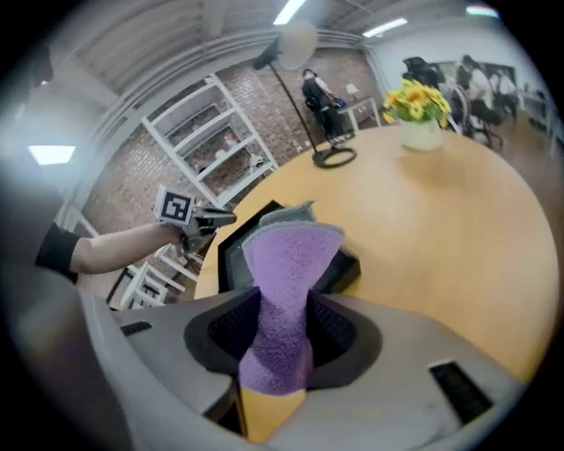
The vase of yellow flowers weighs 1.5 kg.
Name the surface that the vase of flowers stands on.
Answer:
A round wooden table
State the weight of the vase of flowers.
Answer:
1.5 kg
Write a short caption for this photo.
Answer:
Gripper holding a purple cloth
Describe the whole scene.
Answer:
A gripper holds a purple cloth above a black tray on a round wooden table, with a vase of yellow flowers further back. On the left, an arm reaches in with a device carrying a black and white square marker. Behind the table are white shelves against a brick wall, a floor lamp and several people.
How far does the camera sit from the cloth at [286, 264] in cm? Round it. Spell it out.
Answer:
Nine centimetres.
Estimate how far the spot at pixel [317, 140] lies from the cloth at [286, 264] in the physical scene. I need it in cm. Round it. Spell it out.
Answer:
Three hundred sixteen centimetres.
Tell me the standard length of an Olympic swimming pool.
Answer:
An Olympic swimming pool is 50 metres long.
